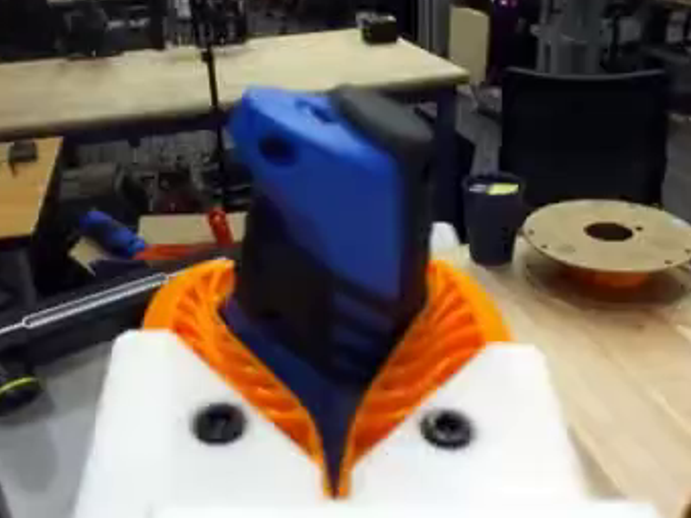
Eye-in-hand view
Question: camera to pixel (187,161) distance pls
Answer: Its depth is about 245.2cm.

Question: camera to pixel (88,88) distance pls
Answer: Its depth is about 237.6cm.

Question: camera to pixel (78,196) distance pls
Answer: Its depth is about 215.6cm.

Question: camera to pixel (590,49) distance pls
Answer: Its depth is about 359.1cm.

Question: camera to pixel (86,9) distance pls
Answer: Its depth is about 280.9cm.

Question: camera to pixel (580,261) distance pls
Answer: Its depth is about 85.4cm.

